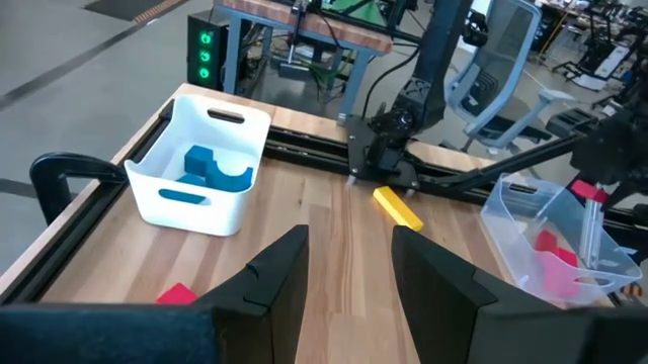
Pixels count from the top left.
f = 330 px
Input: The red block at pixel (178, 296) is the target. How far do I shift sideways and vertically to align?
Output: About 15.7 cm to the left and 15.8 cm down.
Input: gripper has to go right for the blue block at pixel (230, 183)? True or false?
Output: false
Input: Is the yellow block at pixel (392, 203) positioned less than 23 cm from the arm's fingertips? True or false?
Output: false
Input: How far from the camera would you say the blue block at pixel (230, 183) is?
Output: Its depth is about 44.6 cm.
Input: How far is the red block at pixel (178, 296) from where the picture was taken?
Output: 32.2 cm from the camera.
